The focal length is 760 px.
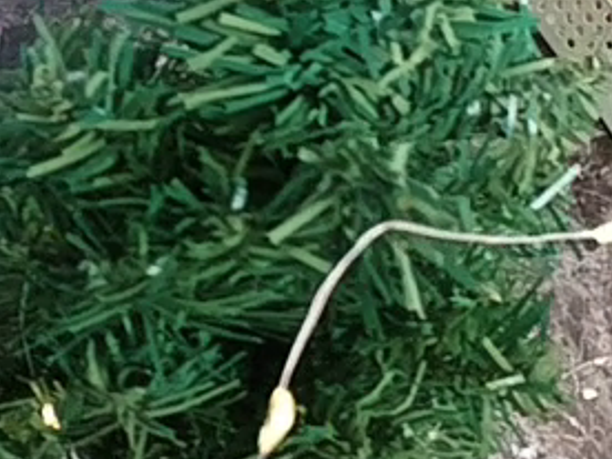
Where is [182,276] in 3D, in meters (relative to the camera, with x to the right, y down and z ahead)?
(-0.022, 0.008, 0.136)

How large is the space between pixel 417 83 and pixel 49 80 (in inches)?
2.77

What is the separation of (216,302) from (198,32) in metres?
0.049

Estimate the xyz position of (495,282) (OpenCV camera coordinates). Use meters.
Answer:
(0.042, 0.012, 0.165)

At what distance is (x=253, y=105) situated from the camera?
0.134 meters

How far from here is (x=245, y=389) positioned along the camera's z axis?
0.159 m

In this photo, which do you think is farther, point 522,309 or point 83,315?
point 522,309

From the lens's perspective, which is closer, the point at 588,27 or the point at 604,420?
the point at 604,420

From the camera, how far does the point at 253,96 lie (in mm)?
133

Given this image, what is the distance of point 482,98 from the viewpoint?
154 millimetres

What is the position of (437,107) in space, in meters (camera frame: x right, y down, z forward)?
(0.026, -0.023, 0.147)

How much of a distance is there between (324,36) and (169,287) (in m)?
0.053

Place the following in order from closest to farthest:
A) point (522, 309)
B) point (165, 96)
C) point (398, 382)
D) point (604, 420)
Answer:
1. point (165, 96)
2. point (398, 382)
3. point (522, 309)
4. point (604, 420)

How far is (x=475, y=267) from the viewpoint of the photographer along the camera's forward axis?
0.159 metres

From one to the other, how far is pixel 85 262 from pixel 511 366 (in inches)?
3.82

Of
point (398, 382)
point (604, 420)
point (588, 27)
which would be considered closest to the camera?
point (398, 382)

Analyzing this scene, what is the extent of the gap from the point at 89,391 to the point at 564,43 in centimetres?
57.5

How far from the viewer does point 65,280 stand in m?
0.148

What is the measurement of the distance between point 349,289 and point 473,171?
34 mm

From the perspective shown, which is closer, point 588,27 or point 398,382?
point 398,382

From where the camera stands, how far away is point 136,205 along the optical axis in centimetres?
13.8

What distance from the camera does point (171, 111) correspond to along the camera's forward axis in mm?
135

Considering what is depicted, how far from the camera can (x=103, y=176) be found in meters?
0.138
